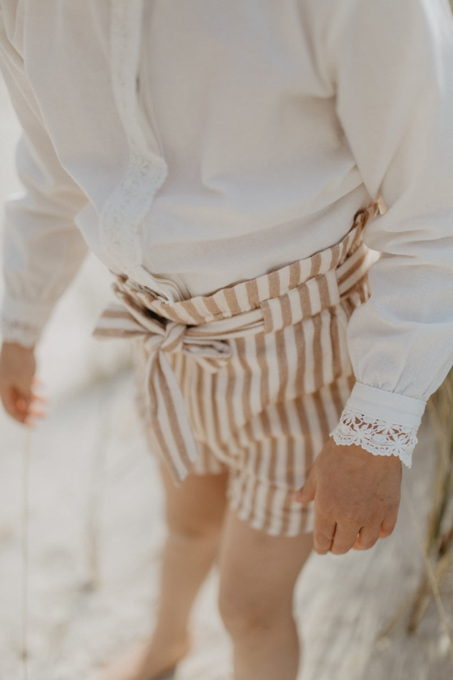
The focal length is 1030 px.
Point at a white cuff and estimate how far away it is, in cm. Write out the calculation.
Pixel: (380, 422)
Edges: (341, 415), (417, 429)
Span in the image = sqrt((417 - 341)**2 + (429 - 415)**2) = 77 px
Physical span ~ 6.5 cm
Distance = focal length * physical span / span in the image = 1030 * 6.5 / 77 = 86.9 cm
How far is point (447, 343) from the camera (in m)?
0.863
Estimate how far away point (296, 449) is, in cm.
101.0
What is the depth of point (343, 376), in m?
1.001
